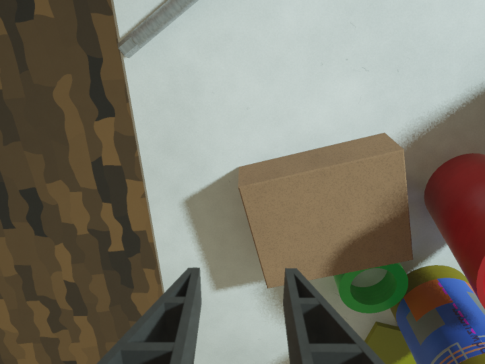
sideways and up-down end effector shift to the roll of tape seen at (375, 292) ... 97 millimetres right / 110 millimetres down
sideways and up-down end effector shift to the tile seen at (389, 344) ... 118 millimetres right / 165 millimetres down
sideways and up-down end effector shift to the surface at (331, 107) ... 53 millimetres right / 25 millimetres up
